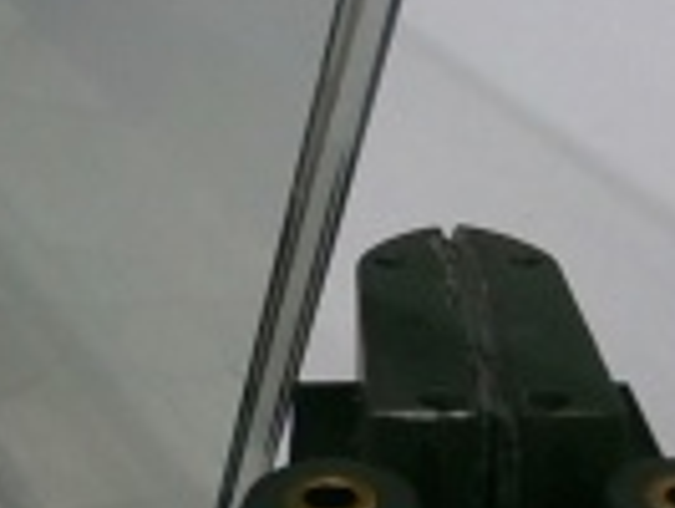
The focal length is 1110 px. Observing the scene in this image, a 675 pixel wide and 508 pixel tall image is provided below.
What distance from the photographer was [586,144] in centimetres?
26.3

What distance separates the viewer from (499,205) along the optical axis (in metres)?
0.249

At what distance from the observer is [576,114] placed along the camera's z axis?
271mm

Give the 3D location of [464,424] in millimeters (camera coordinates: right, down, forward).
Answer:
(9, 12, 79)

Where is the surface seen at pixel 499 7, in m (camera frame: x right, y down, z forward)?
(0.045, -0.068, 0.302)

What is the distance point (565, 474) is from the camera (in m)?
0.079

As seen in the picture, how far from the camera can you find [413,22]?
0.978 ft

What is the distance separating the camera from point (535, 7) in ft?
0.991

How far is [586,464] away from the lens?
79mm

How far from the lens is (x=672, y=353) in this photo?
0.220 meters

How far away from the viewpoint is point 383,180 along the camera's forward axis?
257mm
